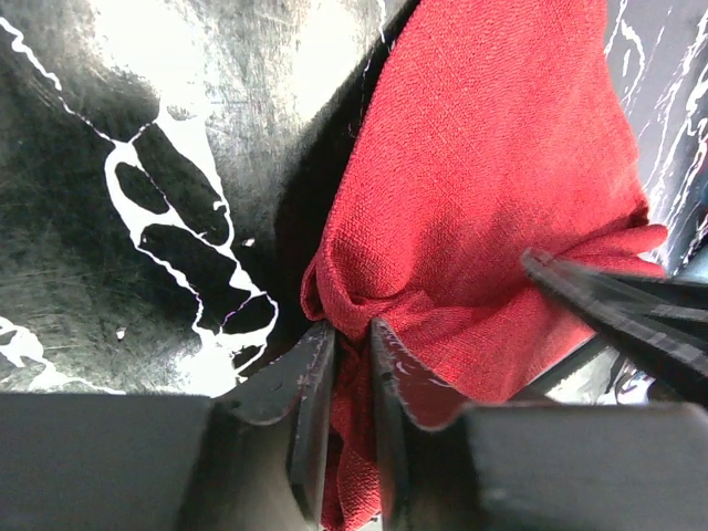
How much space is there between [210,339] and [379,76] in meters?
0.09

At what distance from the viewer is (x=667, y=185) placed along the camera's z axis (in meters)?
0.29

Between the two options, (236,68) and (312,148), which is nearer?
(236,68)

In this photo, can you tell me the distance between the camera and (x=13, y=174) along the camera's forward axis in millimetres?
80

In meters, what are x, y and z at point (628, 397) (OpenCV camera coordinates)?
(0.313, 0.147, 0.489)

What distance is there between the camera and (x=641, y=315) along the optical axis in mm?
154

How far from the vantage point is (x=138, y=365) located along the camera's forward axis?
115 millimetres

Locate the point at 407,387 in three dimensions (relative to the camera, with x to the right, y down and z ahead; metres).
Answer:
(0.010, 0.023, 0.084)

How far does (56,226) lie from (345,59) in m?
0.08

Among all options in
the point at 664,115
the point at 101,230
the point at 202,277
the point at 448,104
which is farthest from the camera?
the point at 664,115

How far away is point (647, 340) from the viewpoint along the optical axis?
138mm

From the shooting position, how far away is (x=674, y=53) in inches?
8.11

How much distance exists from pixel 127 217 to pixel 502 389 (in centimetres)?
15.8

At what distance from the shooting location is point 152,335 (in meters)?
0.11

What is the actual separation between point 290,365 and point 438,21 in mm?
101

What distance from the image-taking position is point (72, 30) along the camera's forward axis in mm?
75

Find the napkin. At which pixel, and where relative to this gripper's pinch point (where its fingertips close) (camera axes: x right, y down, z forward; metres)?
(487, 166), offset (0.050, -0.057, 0.009)
